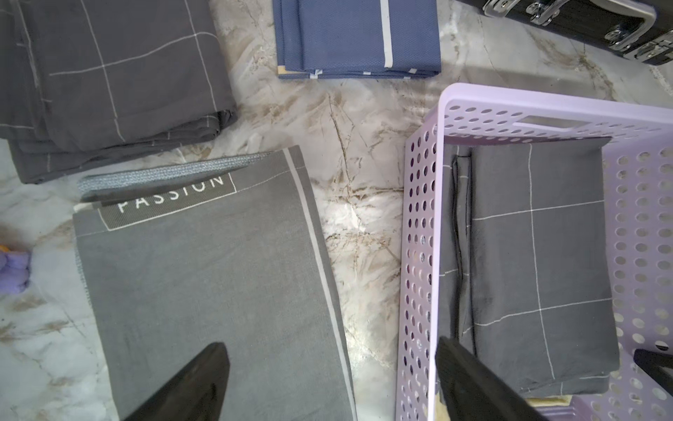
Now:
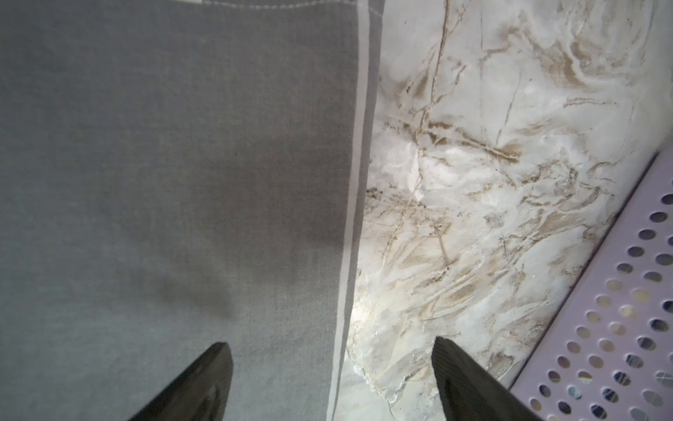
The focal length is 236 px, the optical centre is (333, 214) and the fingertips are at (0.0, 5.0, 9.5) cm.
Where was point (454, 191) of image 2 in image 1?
[384, 219]
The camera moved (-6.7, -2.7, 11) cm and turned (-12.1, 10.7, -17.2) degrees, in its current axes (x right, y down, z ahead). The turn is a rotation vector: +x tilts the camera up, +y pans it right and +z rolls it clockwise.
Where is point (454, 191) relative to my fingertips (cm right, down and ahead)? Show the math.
In image 1: (384, 219)
Lens distortion: small
Without the rotation = (384, 219) rotated by (12.1, -10.7, 17.2) degrees = (344, 178)
Parallax in x = 344 - 454 = -110 px
Pixels from centre = 344 - 333 = 11 px
Depth = (focal length * move right - pixels from centre * move ahead) / parallax = (236 * (-6.7) - 11 * 11) / (-110) = (-1581.2 - 121) / (-110) = -1702.2 / (-110) = 15.5 cm
Right of the camera = (x - centre x) * depth / focal length = (454 - 333) * 15.5 / 236 = 7.9 cm
Down from the camera = (y - centre y) * depth / focal length = (191 - 214) * 15.5 / 236 = -1.5 cm
From the fingertips = (right, down, depth) - fingertips = (7.9, -1.5, 15.5) - (0.0, 5.0, 9.5) = (7.9, -6.5, 6.0) cm
Between the fingers? no
